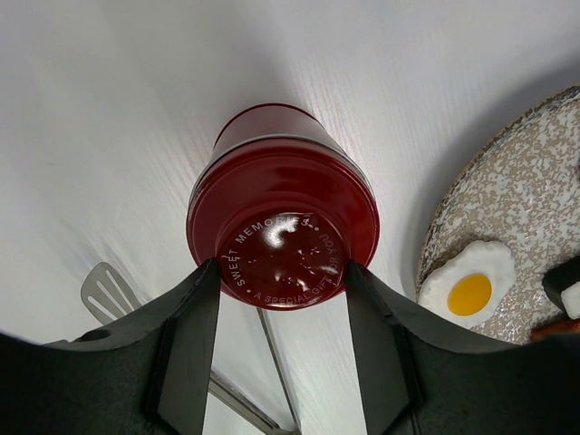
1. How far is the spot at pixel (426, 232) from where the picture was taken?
28 centimeters.
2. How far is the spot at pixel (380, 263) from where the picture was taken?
29 centimeters.
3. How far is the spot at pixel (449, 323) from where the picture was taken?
8 centimeters.
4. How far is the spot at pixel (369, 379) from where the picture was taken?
11 centimeters.
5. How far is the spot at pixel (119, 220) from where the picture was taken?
25 centimeters.
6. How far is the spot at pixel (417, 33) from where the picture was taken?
22 centimeters.
